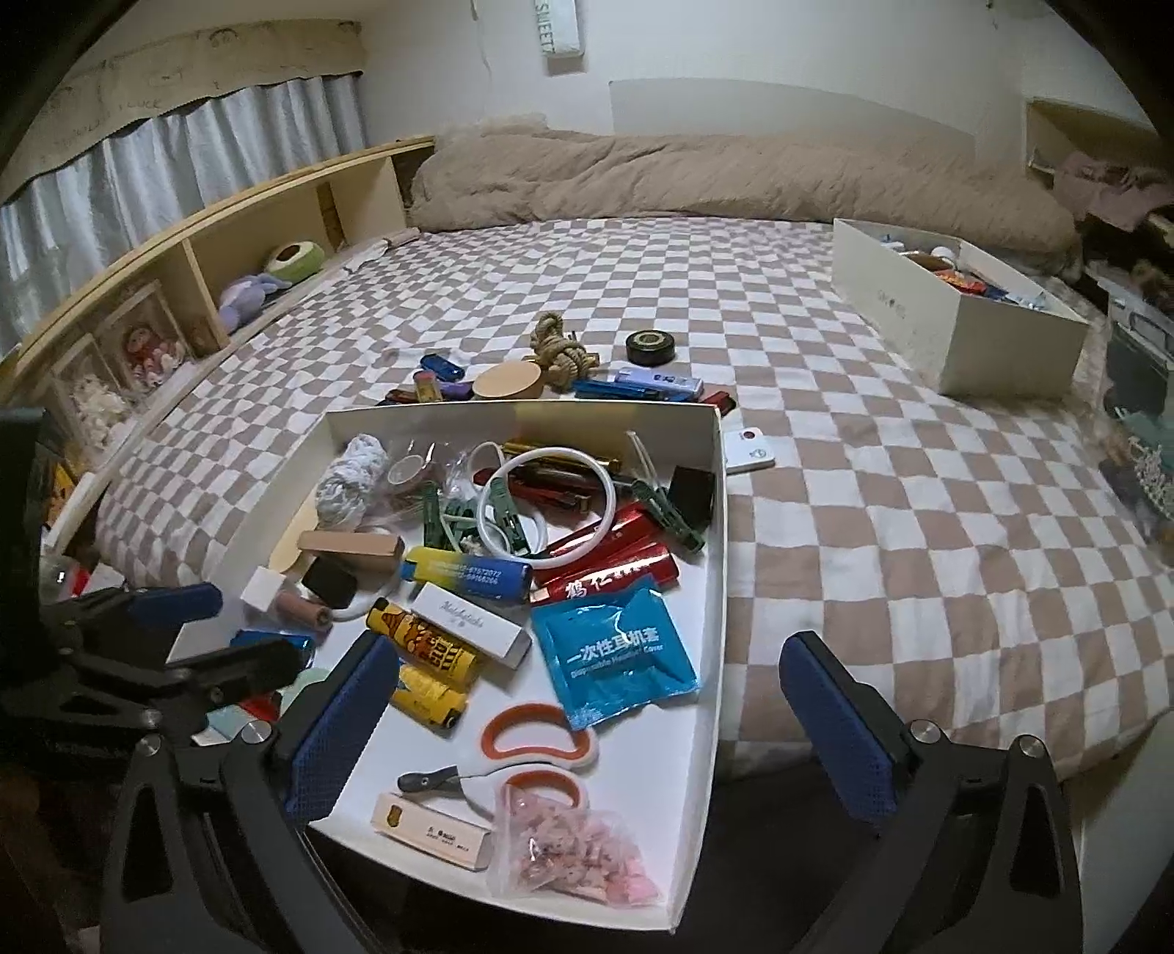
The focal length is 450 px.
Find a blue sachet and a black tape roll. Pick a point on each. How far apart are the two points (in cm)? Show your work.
Blue sachet: pixel (613, 648), depth ≈ 20.5 cm
Black tape roll: pixel (650, 347), depth ≈ 41.9 cm
Difference in the image plane ≈ 22.5 cm
Depth difference = 41.9 - 20.5 = 21.4 cm
Total distance = √(difference in the image plane² + depth difference²) = √(22.5² + 21.4²) = 31.1 cm
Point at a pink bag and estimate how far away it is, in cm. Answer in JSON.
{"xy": [569, 845], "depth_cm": 14.0}
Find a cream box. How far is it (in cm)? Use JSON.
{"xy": [962, 323], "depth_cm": 30.0}
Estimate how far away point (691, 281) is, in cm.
58.9
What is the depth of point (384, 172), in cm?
93.1
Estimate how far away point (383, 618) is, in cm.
23.4
